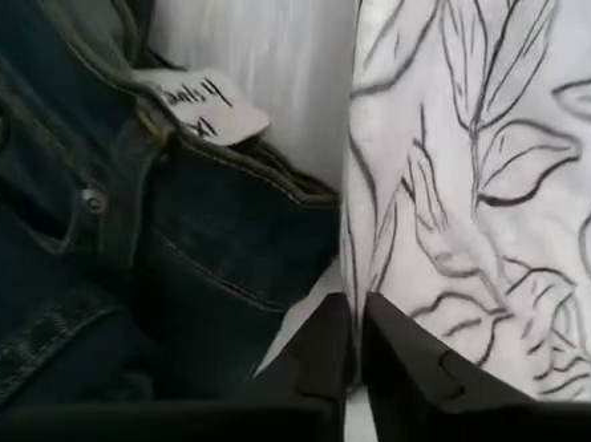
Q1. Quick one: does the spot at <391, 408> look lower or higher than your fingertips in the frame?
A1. lower

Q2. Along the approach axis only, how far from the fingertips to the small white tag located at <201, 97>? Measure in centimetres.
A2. 6.2 cm

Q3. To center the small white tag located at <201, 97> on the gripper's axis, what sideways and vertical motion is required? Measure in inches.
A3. left by 1.9 in, then up by 2.0 in

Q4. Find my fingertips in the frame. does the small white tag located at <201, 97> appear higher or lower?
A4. higher

